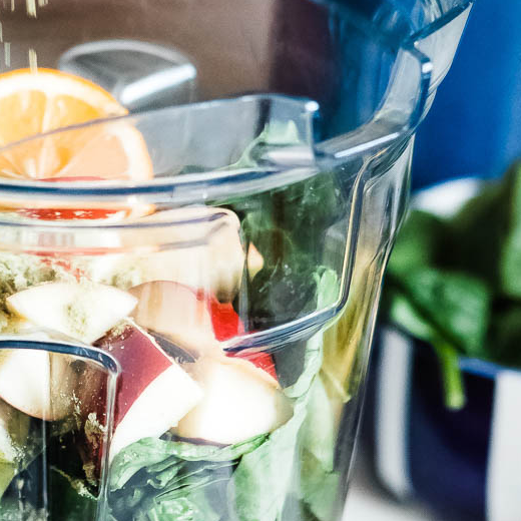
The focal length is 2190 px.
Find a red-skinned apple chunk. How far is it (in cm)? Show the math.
Position in the image: (142, 388)
Endpoints: (131, 322), (149, 436)
Span in pixels = sqrt((149 - 131)^2 + (436 - 322)^2) = 115 px
True span ≈ 3.0 cm
Depth = focal length * true span / span in pixels = 2190 * 3.0 / 115 = 57.1 cm
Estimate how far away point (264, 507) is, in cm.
59.1
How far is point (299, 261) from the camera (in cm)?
57.5
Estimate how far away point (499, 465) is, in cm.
75.5
